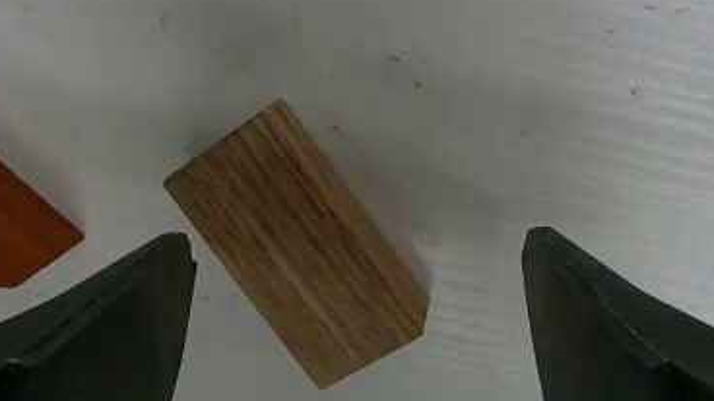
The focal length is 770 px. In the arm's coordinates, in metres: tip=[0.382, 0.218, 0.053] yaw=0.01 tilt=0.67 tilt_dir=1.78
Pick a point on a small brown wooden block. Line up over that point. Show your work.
Small brown wooden block: pixel (260, 194)
Spot straight below the gripper: (372, 219)
Offset right in the image ≈ -0.022 m
Offset up in the image ≈ 0.006 m
Image right, in the arm's axes = (cos(yaw), sin(yaw)) = (cos(0.01), sin(0.01)) = (1.000, 0.010)
Image up, in the arm's axes = (-sin(yaw), cos(yaw)) = (-0.010, 1.000)
Move = offset right * image right + offset up * image up = -0.022 * (1.000, 0.010) + 0.006 * (-0.010, 1.000) = (-0.022, 0.006) m
New position = tip + move = (0.382, 0.218) + (-0.022, 0.006) = (0.360, 0.224) m
Distance to move = sqrt((-0.022)^2 + 0.006^2) = 0.023 m
Already lined up (within 0.02 m)? 0.023 >= 0.02, so no
